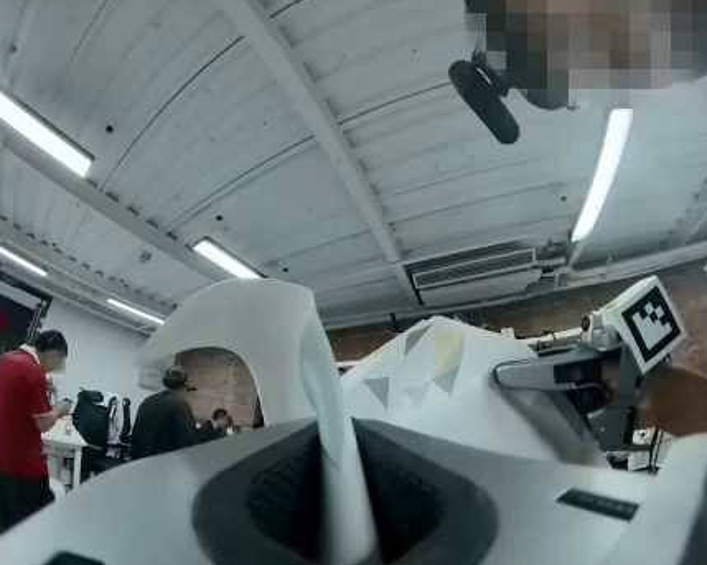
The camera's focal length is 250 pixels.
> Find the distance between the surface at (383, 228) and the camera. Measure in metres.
2.05 m
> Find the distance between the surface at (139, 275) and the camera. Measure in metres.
2.85 m
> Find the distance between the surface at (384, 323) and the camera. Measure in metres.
3.41 m
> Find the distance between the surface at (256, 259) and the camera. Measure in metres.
2.74 m
